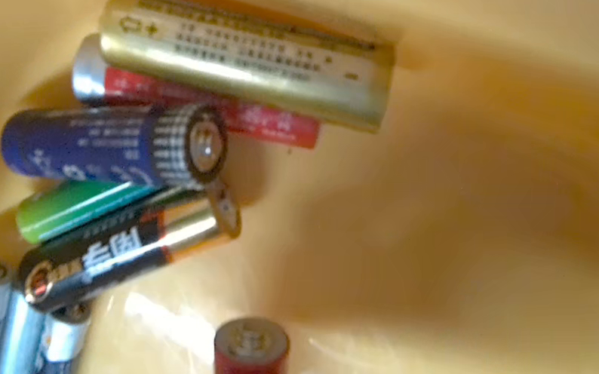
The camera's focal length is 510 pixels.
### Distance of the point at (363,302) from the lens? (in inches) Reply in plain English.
4.4 inches from the camera.

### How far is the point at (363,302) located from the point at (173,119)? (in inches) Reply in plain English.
Straight line: 2.1 inches.

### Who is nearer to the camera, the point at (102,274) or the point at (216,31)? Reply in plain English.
The point at (216,31), it seems.

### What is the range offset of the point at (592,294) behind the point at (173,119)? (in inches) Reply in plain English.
Roughly 0.9 inches.

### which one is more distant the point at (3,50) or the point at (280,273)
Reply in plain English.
The point at (280,273) is further.

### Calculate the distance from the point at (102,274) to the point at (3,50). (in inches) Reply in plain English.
Approximately 1.8 inches.

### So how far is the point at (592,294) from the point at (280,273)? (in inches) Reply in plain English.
I get 2.3 inches.

